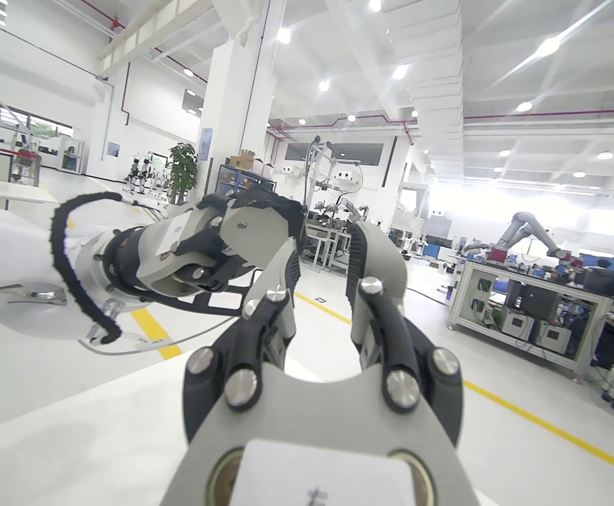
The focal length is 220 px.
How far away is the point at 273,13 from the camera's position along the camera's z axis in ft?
12.478

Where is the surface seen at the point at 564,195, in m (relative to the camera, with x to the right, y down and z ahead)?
(6.031, -1.049, 5.386)

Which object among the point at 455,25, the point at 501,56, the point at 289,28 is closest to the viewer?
the point at 455,25

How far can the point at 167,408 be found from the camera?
34.9 centimetres

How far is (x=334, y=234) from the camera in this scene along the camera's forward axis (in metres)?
4.060

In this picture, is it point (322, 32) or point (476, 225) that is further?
point (476, 225)

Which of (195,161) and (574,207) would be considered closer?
(195,161)

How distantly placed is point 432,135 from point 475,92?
1.016m

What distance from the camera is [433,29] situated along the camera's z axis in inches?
117.64

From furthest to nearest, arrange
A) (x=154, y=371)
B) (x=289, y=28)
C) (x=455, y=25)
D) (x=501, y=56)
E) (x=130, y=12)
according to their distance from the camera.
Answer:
(x=130, y=12) > (x=289, y=28) > (x=501, y=56) > (x=455, y=25) > (x=154, y=371)

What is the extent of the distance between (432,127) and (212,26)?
16.228 ft

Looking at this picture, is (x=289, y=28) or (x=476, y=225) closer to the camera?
(x=289, y=28)

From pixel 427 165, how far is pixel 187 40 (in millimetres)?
7014

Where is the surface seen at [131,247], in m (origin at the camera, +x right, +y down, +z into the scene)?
(-0.142, 0.007, 0.157)

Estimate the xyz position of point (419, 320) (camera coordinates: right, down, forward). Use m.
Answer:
(1.166, 1.036, 2.625)

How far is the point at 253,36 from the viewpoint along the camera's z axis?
3.886 meters

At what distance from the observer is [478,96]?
4340 mm

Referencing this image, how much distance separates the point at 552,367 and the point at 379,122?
20.352ft

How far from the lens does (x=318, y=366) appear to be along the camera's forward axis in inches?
58.50

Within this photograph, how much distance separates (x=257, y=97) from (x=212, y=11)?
5.564 feet

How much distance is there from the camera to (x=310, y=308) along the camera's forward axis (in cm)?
230.6

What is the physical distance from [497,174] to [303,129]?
19.916 feet

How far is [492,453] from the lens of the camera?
1.116 meters
